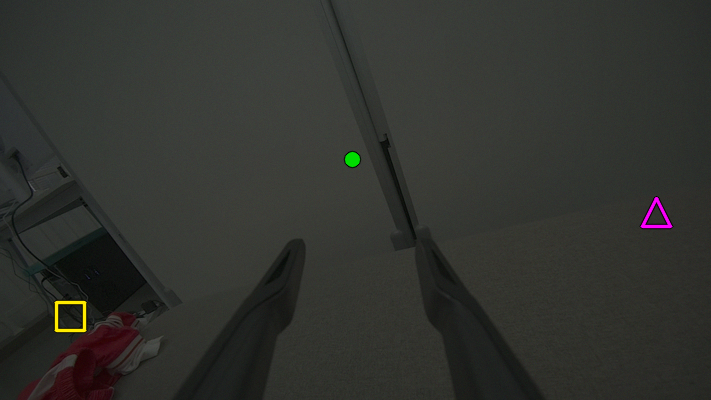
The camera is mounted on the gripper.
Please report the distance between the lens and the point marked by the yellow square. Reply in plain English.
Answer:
Along the camera's viewing axis, the point marked by the yellow square is 152 centimeters out.
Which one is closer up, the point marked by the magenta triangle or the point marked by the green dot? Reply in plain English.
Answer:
From the camera's viewpoint, the closer of the point marked by the magenta triangle and the point marked by the green dot is the point marked by the magenta triangle.
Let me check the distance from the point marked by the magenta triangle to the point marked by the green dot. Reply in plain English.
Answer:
The distance of the point marked by the magenta triangle from the point marked by the green dot is about 56 centimeters.
